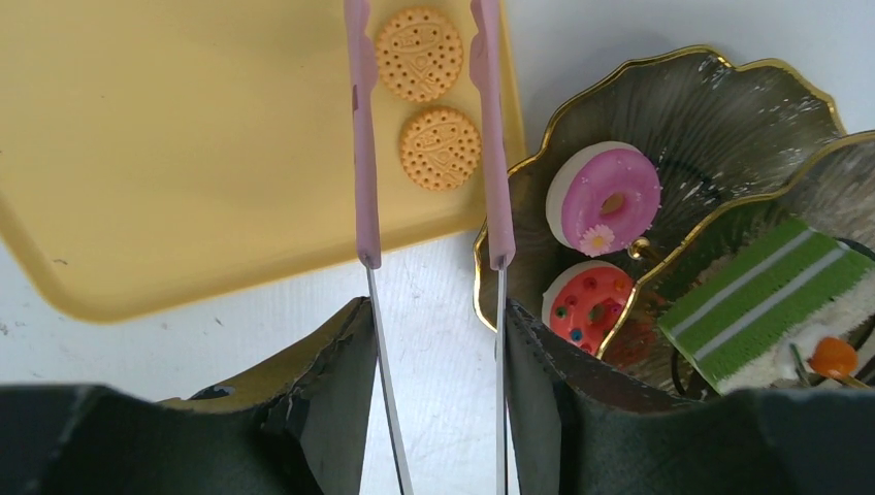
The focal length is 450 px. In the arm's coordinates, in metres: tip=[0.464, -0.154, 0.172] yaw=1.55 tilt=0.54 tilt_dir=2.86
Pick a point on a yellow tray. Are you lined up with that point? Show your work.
Yellow tray: pixel (177, 110)
Where the gripper would land: (407, 201)
Gap right in the image: about -0.128 m
Gap up in the image: about 0.056 m
Image right, in the arm's axes = (cos(yaw), sin(yaw)) = (cos(1.55), sin(1.55)) = (0.021, 1.000)
Image up, in the arm's axes = (-sin(yaw), cos(yaw)) = (-1.000, 0.021)
Move = gap right * image right + gap up * image up = -0.128 * (0.021, 1.000) + 0.056 * (-1.000, 0.021) = (-0.059, -0.127) m
Target = tip + move = (0.464, -0.154) + (-0.059, -0.127) = (0.405, -0.281) m
Length of the move = sqrt((-0.059)^2 + (-0.127)^2) = 0.140 m
Lined up (within 0.02 m)? 0.140 >= 0.02, so no
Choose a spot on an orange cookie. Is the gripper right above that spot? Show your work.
Orange cookie: pixel (439, 134)
Where the gripper would land: (407, 201)
Gap right in the image: about 0.018 m
Gap up in the image: about 0.042 m
Image right, in the arm's axes = (cos(yaw), sin(yaw)) = (cos(1.55), sin(1.55)) = (0.021, 1.000)
Image up, in the arm's axes = (-sin(yaw), cos(yaw)) = (-1.000, 0.021)
Move = gap right * image right + gap up * image up = 0.018 * (0.021, 1.000) + 0.042 * (-1.000, 0.021) = (-0.042, 0.019) m
Target = tip + move = (0.464, -0.154) + (-0.042, 0.019) = (0.422, -0.135) m
Length of the move = sqrt((-0.042)^2 + 0.019^2) = 0.046 m
Lined up (within 0.02 m)? 0.046 >= 0.02, so no
